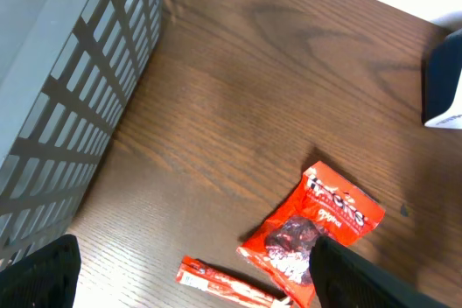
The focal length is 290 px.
Prompt: Would a gripper nudging the grey plastic basket at (x=73, y=98) straight to the image's closest side edge push it right or left?
Response: Left.

Prompt: To centre the grey plastic basket at (x=73, y=98) in the shot, which way should the camera pan, right or left?
Response: Left.

